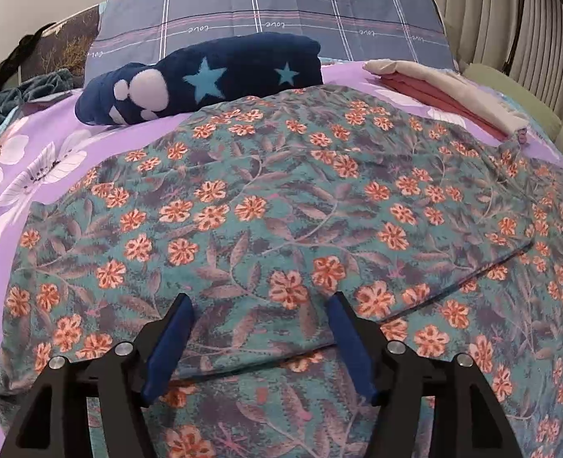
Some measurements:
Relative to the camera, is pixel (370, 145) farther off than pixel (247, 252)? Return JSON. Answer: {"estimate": true}
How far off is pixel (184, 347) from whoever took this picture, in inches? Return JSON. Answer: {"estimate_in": 3.5}
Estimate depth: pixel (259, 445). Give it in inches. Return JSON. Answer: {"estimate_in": 2.6}
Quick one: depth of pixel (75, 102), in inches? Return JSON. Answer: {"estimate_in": 13.9}
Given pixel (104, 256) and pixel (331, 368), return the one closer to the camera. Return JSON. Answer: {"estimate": "pixel (331, 368)"}
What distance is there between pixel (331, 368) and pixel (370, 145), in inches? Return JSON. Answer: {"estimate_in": 6.8}
